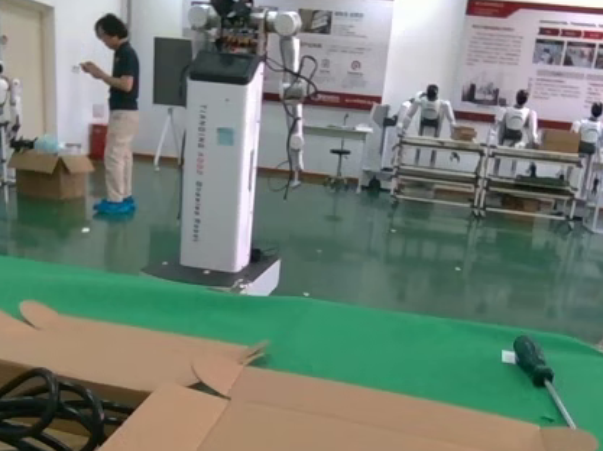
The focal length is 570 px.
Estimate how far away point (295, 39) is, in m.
2.602
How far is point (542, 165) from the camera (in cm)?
631.7
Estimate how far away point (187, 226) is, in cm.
259.1
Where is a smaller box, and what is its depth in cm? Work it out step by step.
Pixel: (54, 177)
Edges: (17, 172), (86, 179)
Apparent size = sqrt((86 - 17)^2 + (179 - 172)^2) = 69 px
Actual size ≈ 60.6 cm
Depth = focal length * actual size / apparent size = 570 * 60.6 / 69 = 500.6 cm
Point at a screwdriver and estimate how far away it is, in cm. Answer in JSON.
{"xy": [529, 356], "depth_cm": 66.6}
